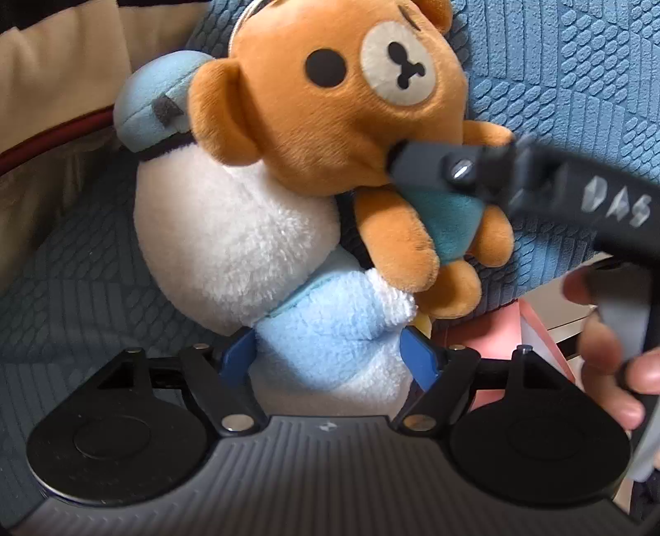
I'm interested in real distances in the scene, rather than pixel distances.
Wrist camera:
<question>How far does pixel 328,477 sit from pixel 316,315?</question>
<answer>Approximately 8.5 cm.</answer>
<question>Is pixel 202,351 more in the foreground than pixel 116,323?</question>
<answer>Yes.</answer>
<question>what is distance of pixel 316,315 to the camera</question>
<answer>13.0 cm or so.</answer>
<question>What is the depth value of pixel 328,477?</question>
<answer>It's roughly 4.7 cm from the lens.</answer>
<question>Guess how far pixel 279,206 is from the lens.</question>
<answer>Maybe 12.1 cm.</answer>
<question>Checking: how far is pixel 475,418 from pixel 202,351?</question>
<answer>Best guess: 8.9 cm.</answer>
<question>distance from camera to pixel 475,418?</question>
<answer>Roughly 6.0 cm.</answer>
